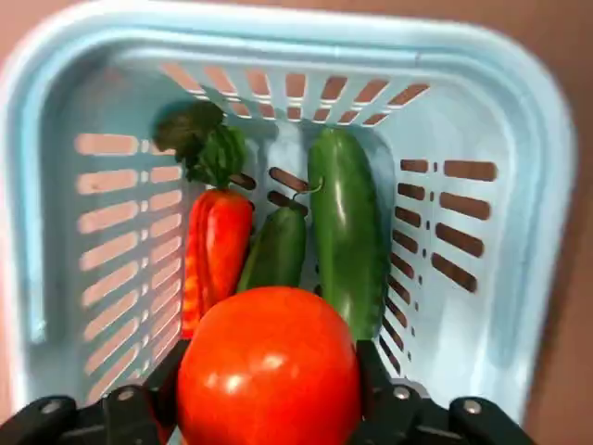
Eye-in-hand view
Q: Say the depth of the spot at (237,100). A rough figure will do.
A: 198 millimetres
Q: Depth of the spot at (261,290) from the viewer? A rough figure will do.
A: 147 millimetres
Q: How far does the tomato at (270,366) lie from the point of view of this shot? A rough figure will do.
A: 114 millimetres
Q: At what distance from the camera does the spot at (531,242) appear? A rough figure will do.
A: 134 millimetres
